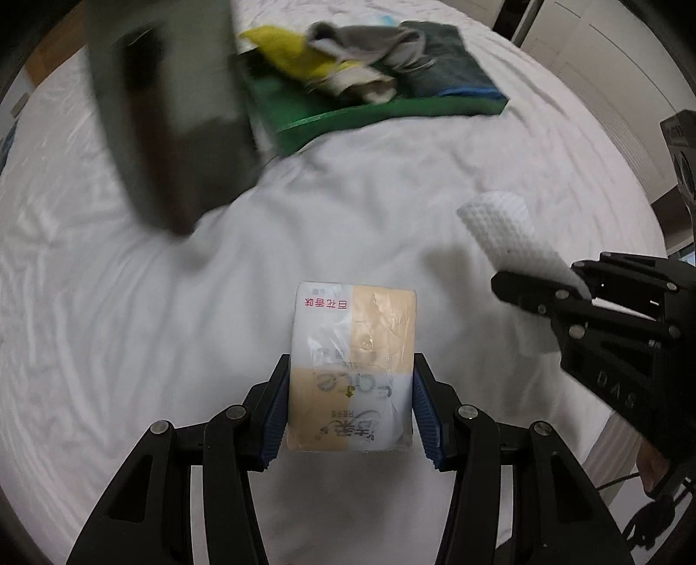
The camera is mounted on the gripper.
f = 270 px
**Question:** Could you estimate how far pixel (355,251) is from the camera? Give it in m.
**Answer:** ~0.156 meters

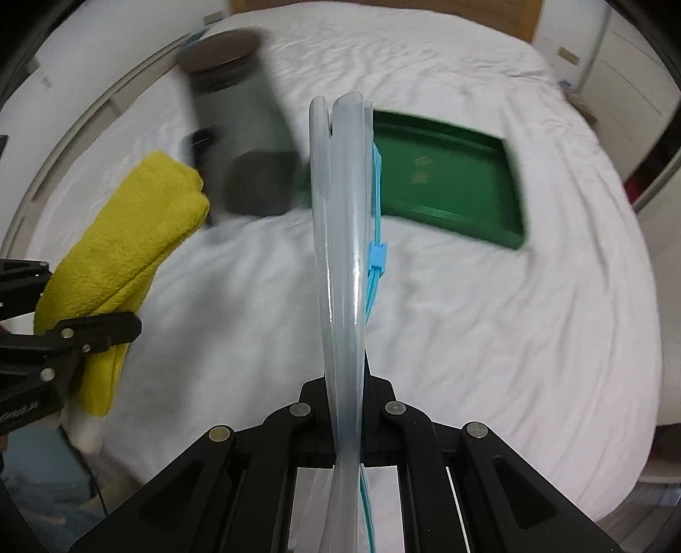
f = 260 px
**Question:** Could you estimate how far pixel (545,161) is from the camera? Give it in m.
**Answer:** ~0.394 meters

